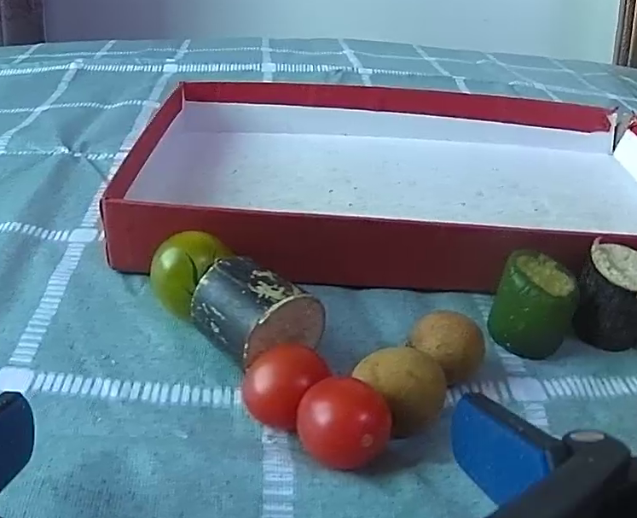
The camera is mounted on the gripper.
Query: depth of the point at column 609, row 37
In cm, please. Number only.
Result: 109.9
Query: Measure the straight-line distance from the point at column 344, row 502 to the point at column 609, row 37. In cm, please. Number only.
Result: 120.2
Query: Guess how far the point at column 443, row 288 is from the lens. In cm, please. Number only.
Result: 26.5
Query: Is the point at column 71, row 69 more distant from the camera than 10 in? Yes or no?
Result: yes
